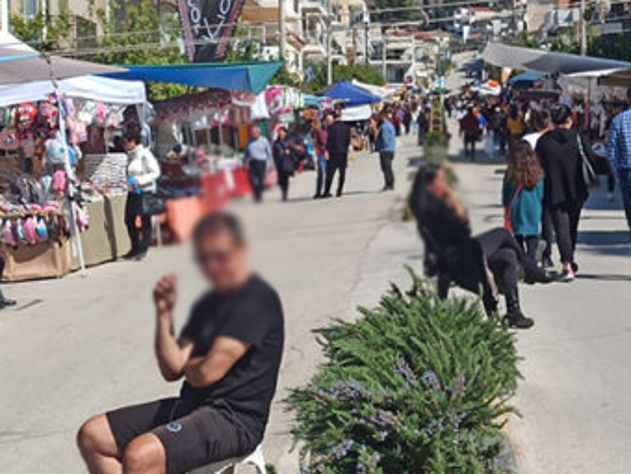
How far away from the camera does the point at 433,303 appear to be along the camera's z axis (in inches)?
211

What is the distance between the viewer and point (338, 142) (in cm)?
331

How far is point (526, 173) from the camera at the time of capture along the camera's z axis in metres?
4.11

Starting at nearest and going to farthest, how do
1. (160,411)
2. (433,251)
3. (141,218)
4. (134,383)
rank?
(141,218), (433,251), (160,411), (134,383)

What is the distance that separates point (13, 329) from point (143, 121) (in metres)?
10.9

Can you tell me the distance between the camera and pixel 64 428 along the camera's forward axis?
9.24 meters

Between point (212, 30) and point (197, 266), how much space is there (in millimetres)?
1153

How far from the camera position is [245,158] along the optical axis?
1970 mm

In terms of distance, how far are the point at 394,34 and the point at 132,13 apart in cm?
117

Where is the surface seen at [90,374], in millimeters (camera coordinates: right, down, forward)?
(-1581, 965, 11058)

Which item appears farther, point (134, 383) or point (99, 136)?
point (134, 383)

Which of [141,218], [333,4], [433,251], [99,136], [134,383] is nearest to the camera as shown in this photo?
[141,218]

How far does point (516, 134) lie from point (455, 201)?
1518 millimetres

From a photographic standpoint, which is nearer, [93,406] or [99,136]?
[99,136]

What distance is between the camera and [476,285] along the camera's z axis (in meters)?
3.23

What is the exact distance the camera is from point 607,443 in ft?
27.3

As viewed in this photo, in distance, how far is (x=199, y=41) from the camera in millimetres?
2868

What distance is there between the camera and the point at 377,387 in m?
5.39

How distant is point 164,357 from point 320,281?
0.58 m

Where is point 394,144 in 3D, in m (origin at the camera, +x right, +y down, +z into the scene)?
(0.20, -0.24, 3.84)

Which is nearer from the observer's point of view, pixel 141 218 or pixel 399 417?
pixel 141 218

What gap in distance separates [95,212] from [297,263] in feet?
4.12

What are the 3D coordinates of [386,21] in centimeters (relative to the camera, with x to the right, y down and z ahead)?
(23, -69, 480)
